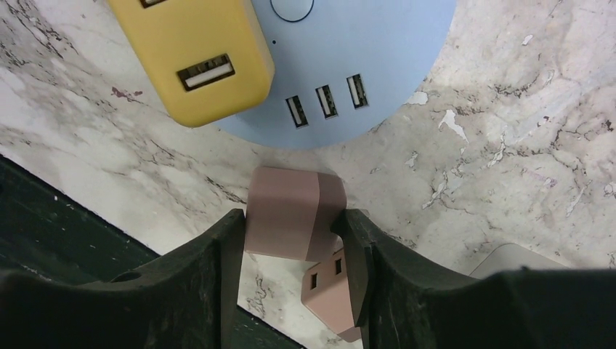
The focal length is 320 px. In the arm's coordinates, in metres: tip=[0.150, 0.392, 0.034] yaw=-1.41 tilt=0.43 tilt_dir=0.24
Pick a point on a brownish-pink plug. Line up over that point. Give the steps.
Brownish-pink plug: pixel (289, 211)
Where the gripper would land: (295, 215)
Error right in the picture ~ -0.002 m
Error up in the picture ~ 0.004 m
Picture right, in the arm's axes = (cos(yaw), sin(yaw)) = (cos(-1.41), sin(-1.41)) = (0.160, -0.987)
Picture up, in the arm's axes = (-sin(yaw), cos(yaw)) = (0.987, 0.160)
Move = error right * picture right + error up * picture up = -0.002 * (0.160, -0.987) + 0.004 * (0.987, 0.160) = (0.004, 0.003) m
Goal = tip + move = (0.150, 0.392) + (0.004, 0.003) = (0.154, 0.395) m
Length of the move = sqrt(0.004**2 + 0.003**2) = 0.005 m
Lined up before moving (within 0.02 m)? 0.005 < 0.02, so yes
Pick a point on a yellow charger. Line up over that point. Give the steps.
Yellow charger: pixel (196, 61)
Where the gripper would land: (295, 215)
Error right in the picture ~ -0.016 m
Error up in the picture ~ 0.074 m
Picture right, in the arm's axes = (cos(yaw), sin(yaw)) = (cos(-1.41), sin(-1.41)) = (0.160, -0.987)
Picture up, in the arm's axes = (-sin(yaw), cos(yaw)) = (0.987, 0.160)
Move = error right * picture right + error up * picture up = -0.016 * (0.160, -0.987) + 0.074 * (0.987, 0.160) = (0.070, 0.028) m
Goal = tip + move = (0.150, 0.392) + (0.070, 0.028) = (0.220, 0.420) m
Length of the move = sqrt(0.070**2 + 0.028**2) = 0.075 m
Lined up before moving (within 0.02 m)? 0.075 >= 0.02, so no
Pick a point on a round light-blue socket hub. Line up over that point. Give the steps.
Round light-blue socket hub: pixel (364, 59)
Where the gripper would land: (295, 215)
Error right in the picture ~ 0.026 m
Error up in the picture ~ 0.070 m
Picture right, in the arm's axes = (cos(yaw), sin(yaw)) = (cos(-1.41), sin(-1.41)) = (0.160, -0.987)
Picture up, in the arm's axes = (-sin(yaw), cos(yaw)) = (0.987, 0.160)
Move = error right * picture right + error up * picture up = 0.026 * (0.160, -0.987) + 0.070 * (0.987, 0.160) = (0.073, -0.014) m
Goal = tip + move = (0.150, 0.392) + (0.073, -0.014) = (0.223, 0.378) m
Length of the move = sqrt(0.073**2 + (-0.014)**2) = 0.074 m
Lined up before moving (within 0.02 m)? 0.074 >= 0.02, so no
